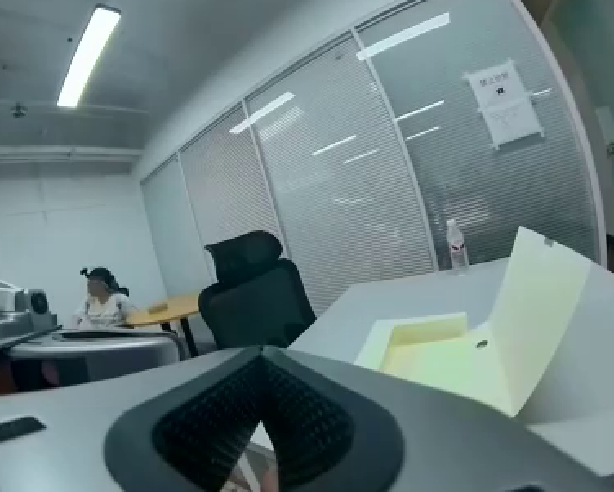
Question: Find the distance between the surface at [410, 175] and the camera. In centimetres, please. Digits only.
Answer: 147.5

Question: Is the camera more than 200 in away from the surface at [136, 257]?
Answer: no

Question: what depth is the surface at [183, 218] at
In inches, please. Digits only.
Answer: 99.5

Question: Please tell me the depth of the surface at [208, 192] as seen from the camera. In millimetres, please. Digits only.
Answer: 2268

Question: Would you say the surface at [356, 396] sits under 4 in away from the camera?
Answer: yes

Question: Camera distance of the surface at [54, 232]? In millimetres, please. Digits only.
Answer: 1977

